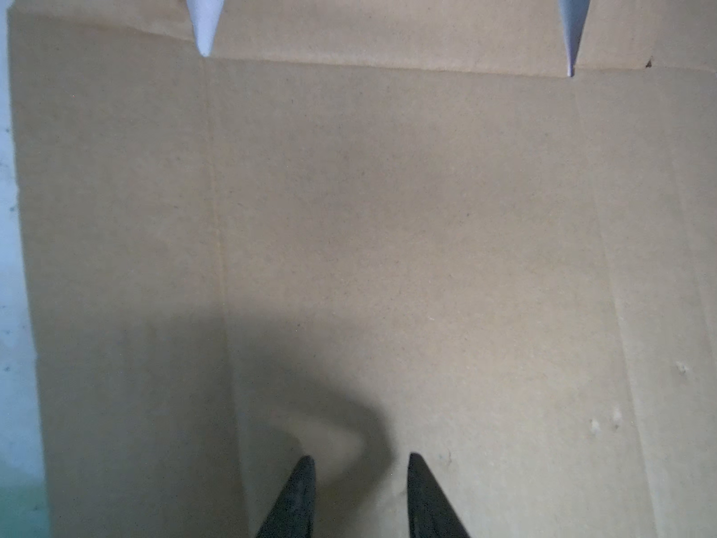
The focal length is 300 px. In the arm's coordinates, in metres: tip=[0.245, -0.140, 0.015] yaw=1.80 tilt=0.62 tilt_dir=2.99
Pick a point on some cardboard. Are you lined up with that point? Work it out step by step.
Cardboard: at (354, 266)
Where the gripper would land, going straight down: (347, 454)
Offset right in the picture ≈ 0.003 m
Offset up in the picture ≈ 0.062 m
Picture right, in the arm's axes = (cos(yaw), sin(yaw)) = (cos(1.80), sin(1.80)) = (-0.227, 0.974)
Picture up, in the arm's axes = (-sin(yaw), cos(yaw)) = (-0.974, -0.227)
Move = offset right * picture right + offset up * picture up = 0.003 * (-0.227, 0.974) + 0.062 * (-0.974, -0.227) = (-0.061, -0.011) m
New position = tip + move = (0.245, -0.140) + (-0.061, -0.011) = (0.184, -0.151) m
Distance to move = sqrt((-0.061)^2 + (-0.011)^2) = 0.062 m
Lined up (within 0.02 m)? 0.062 >= 0.02, so no
